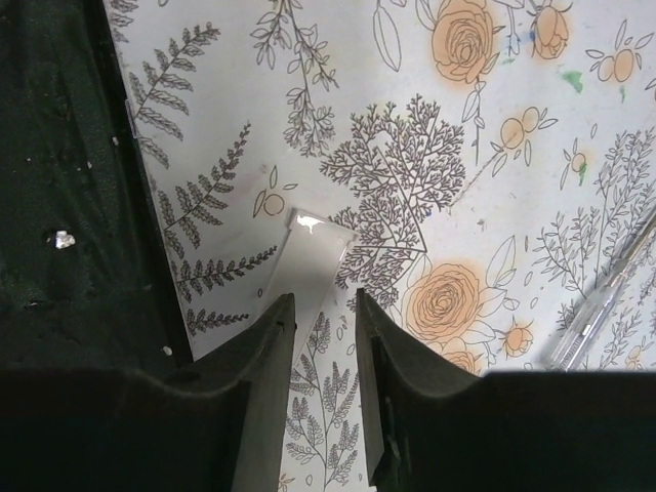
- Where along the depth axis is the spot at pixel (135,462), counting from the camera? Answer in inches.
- The spot at pixel (135,462) appears at a camera distance of 1.3 inches.
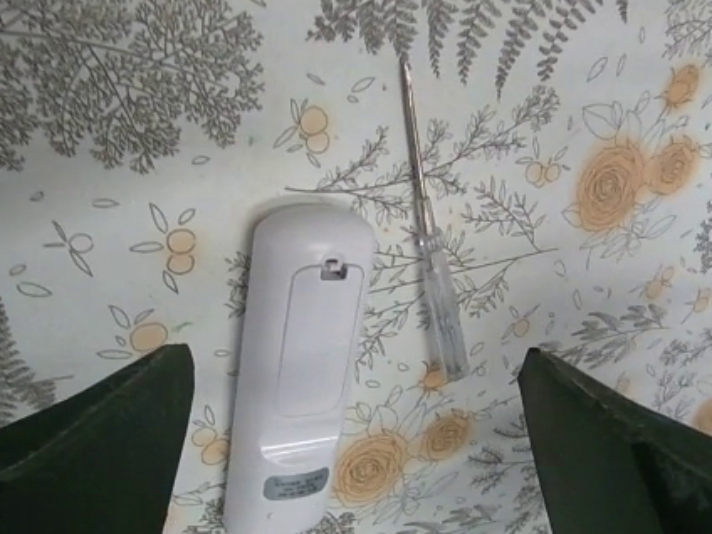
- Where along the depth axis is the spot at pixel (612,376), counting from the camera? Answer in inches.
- The spot at pixel (612,376) appears at a camera distance of 14.3 inches.
